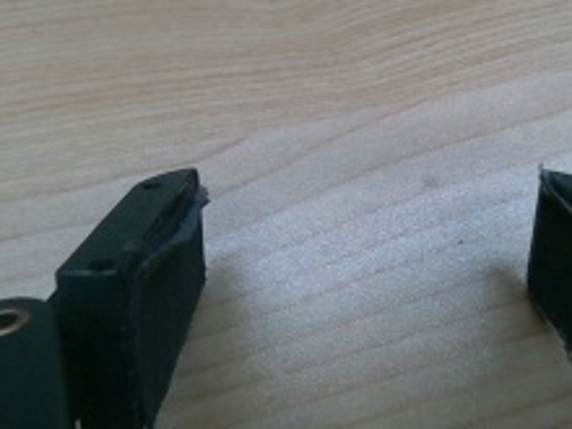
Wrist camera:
I need to know: is point [224, 352] over 0.08m from the camera? yep
What is the distance between the camera and point [230, 214]? 0.12m
i need the depth for point [165, 243] 0.08m
Find the depth of point [305, 396]. 0.10m
I'd like to know the distance between point [165, 243] and point [230, 214]. 0.04m
Which sits in front relative to the camera, point [154, 378] or point [448, 393]? point [154, 378]
Work out how far point [191, 120] is from the camera's viewpoint. 0.13m
